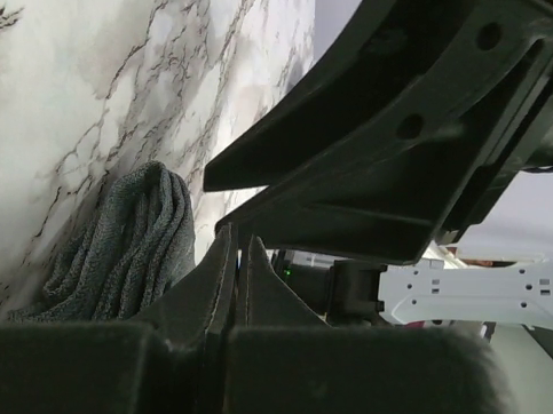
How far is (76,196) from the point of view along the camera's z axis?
0.468 ft

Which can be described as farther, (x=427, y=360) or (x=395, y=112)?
(x=395, y=112)

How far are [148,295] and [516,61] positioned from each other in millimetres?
123

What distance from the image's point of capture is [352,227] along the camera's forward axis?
0.584ft

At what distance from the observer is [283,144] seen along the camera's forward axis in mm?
184

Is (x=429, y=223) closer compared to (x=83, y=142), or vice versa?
(x=83, y=142)

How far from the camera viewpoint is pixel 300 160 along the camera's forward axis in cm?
18.9

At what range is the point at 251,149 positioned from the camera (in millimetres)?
183

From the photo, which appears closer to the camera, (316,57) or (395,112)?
(395,112)

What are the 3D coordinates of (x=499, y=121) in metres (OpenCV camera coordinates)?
(0.067, -0.026, 0.134)

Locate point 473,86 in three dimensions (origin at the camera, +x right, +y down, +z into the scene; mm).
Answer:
(55, -34, 126)

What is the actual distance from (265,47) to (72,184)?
26.3 cm

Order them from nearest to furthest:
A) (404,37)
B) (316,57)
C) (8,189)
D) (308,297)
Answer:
(8,189) → (404,37) → (308,297) → (316,57)

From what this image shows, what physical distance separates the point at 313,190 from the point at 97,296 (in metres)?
0.078

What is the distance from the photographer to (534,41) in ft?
0.383

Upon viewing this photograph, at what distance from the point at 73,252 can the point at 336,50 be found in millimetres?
121

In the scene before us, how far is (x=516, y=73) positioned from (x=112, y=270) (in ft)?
0.434

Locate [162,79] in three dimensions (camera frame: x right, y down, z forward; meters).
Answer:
(-0.050, -0.055, 0.191)

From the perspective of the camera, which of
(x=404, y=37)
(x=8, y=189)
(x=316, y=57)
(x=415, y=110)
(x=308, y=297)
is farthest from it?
(x=316, y=57)

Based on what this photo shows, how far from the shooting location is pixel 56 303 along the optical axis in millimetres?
128

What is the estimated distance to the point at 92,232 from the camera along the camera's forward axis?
14.2cm

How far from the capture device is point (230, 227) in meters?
0.152

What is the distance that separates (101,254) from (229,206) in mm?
196
